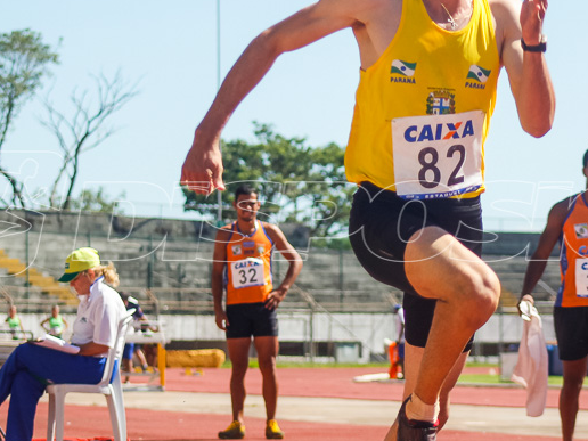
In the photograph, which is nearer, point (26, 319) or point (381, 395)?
point (381, 395)

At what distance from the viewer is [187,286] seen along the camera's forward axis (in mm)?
47687

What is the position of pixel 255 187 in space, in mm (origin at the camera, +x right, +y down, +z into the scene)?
(-366, -319, 12257)

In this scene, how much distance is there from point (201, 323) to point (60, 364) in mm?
32892

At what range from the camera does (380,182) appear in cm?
457

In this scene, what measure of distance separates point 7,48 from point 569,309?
57.6 meters

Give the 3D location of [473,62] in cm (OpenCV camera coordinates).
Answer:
(65, -57, 456)

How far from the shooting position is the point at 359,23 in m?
4.71

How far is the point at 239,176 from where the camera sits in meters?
72.4

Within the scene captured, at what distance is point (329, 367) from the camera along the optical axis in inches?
1458

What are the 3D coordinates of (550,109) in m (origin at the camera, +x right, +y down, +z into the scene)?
(0.92, -0.40, 4.51)

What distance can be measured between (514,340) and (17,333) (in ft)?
93.8

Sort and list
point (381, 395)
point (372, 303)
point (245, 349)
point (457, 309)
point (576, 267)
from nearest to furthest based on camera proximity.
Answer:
point (457, 309)
point (576, 267)
point (245, 349)
point (381, 395)
point (372, 303)

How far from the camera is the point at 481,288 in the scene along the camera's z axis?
417 centimetres

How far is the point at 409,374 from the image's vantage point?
180 inches

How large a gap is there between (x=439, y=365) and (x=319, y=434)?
800 cm

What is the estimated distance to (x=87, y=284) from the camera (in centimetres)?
933

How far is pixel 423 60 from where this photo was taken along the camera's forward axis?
14.8 feet

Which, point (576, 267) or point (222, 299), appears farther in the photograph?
point (222, 299)

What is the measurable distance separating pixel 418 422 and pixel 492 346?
40084 mm

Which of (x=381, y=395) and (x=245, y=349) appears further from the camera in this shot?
(x=381, y=395)

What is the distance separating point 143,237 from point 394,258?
44941 millimetres

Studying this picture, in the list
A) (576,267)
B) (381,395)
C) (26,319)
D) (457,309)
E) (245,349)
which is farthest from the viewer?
(26,319)
